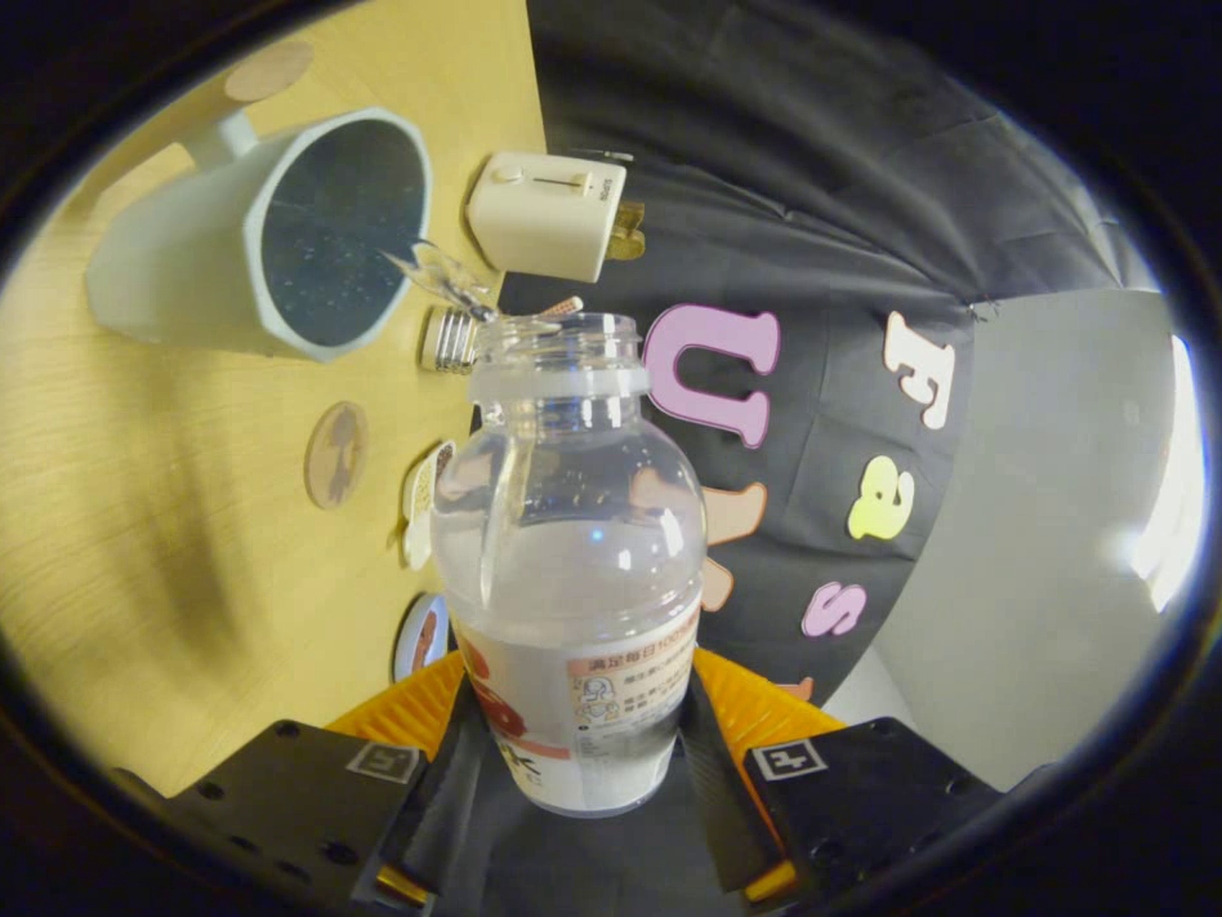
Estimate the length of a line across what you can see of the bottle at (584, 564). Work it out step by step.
Real span ≈ 6.0 cm
Endpoints: (438, 564), (701, 564)
Span in pixels = 701 - 438 = 263 px
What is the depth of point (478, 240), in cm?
39.0
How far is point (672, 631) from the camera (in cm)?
8.8
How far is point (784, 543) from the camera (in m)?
0.941
